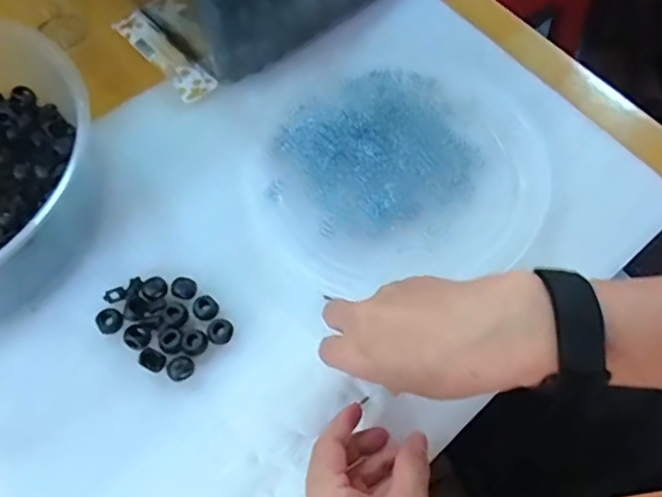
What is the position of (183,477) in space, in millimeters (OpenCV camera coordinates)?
(-96, 151, 389)

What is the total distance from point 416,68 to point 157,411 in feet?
1.186

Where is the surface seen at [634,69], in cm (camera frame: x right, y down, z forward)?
(52.4, -30.8, 98.5)

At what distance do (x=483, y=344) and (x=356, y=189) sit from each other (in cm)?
21.1

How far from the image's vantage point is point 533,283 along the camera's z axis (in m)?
0.309

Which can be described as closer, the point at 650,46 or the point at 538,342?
the point at 538,342

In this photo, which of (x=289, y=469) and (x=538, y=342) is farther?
(x=289, y=469)

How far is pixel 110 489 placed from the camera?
38.2cm

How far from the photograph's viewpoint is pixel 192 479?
38.8 cm

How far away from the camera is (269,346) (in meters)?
0.426

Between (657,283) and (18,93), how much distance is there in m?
0.482

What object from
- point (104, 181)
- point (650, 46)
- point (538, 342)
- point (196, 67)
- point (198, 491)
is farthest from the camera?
point (650, 46)

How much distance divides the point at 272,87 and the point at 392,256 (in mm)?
194

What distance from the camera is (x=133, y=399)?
0.404m

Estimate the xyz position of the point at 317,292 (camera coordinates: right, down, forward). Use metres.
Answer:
(-0.010, 0.033, 0.442)

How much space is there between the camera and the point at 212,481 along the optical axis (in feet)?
1.274

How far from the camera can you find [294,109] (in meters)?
0.512

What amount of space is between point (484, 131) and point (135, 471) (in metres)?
0.377

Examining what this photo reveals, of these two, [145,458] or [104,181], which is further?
[104,181]

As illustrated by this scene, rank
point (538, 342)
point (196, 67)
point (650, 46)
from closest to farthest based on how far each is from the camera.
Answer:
point (538, 342), point (196, 67), point (650, 46)

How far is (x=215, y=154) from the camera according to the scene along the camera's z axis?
485mm

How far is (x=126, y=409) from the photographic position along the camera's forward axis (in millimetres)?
402

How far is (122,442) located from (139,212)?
170 millimetres
